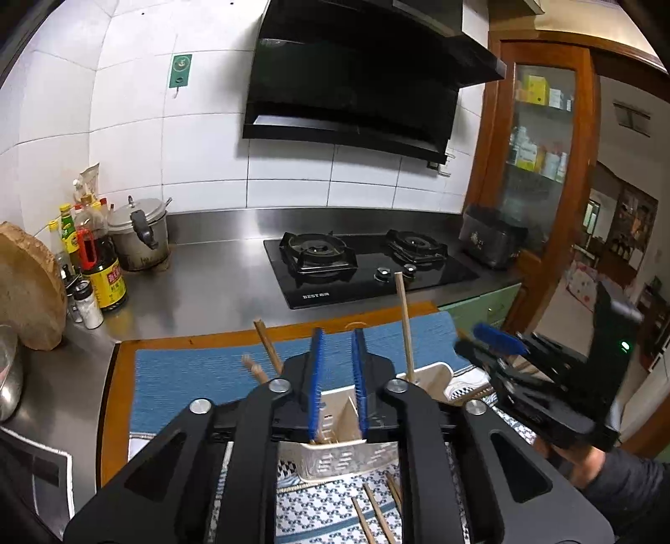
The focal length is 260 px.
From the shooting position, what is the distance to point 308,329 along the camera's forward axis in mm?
532

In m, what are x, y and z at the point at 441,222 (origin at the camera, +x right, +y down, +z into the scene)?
(0.553, -0.259, 1.292)

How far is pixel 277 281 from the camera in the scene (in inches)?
27.99

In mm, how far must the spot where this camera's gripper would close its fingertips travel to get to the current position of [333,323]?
439

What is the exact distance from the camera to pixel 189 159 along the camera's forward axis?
0.727 m

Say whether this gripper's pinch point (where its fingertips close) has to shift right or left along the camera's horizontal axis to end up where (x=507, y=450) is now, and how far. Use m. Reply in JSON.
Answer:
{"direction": "right", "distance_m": 0.049}

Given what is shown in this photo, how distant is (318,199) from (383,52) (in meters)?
0.653

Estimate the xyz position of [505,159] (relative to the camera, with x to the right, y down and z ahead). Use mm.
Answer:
(892, -594, 1072)

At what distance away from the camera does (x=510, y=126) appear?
0.979 m

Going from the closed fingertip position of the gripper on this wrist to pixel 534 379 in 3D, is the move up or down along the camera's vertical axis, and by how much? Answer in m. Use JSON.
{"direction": "down", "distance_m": 0.046}

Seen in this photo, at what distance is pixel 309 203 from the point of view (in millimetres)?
999

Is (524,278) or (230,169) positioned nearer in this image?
(230,169)

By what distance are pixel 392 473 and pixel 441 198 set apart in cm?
127.9

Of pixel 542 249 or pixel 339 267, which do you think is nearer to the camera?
pixel 339 267

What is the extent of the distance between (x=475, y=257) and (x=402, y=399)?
44.91 inches

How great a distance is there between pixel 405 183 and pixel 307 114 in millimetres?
563

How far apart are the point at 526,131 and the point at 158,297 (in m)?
1.686

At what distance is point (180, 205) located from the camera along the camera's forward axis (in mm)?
790

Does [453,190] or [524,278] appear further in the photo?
[453,190]

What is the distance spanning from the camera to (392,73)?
0.749 meters

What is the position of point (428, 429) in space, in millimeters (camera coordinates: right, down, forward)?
(26, 45, 60)

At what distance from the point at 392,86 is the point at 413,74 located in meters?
0.121

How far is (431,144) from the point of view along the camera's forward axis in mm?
1008

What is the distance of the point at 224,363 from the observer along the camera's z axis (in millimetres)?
395

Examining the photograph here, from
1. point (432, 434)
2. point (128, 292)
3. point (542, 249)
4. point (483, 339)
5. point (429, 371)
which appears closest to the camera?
point (432, 434)

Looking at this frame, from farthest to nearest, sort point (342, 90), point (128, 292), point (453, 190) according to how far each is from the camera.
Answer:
point (453, 190)
point (342, 90)
point (128, 292)

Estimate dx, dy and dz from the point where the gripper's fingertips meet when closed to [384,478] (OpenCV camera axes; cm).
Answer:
(6.3, 24.7, 13.2)
